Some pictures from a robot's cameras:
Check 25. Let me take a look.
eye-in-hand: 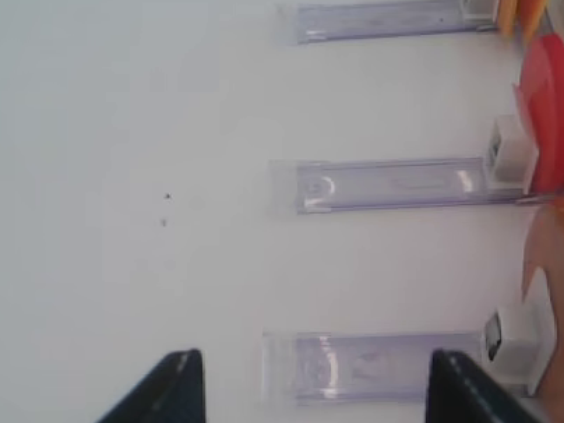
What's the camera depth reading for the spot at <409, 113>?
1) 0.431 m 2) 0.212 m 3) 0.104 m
1
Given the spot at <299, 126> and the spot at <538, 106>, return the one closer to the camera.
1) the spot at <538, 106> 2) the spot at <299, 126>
1
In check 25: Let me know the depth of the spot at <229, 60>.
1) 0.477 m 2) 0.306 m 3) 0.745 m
1
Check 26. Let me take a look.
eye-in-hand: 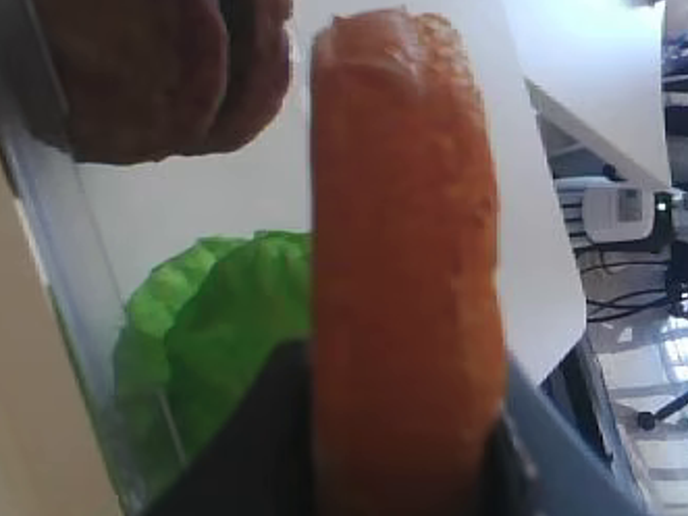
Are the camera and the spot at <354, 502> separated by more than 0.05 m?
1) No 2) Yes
2
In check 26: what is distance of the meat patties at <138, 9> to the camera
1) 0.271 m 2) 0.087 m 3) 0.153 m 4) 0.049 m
1
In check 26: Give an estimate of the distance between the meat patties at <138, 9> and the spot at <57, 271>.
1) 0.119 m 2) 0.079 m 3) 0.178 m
2
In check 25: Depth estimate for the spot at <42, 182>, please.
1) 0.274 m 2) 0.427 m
2
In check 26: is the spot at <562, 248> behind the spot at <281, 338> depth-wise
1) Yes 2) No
1
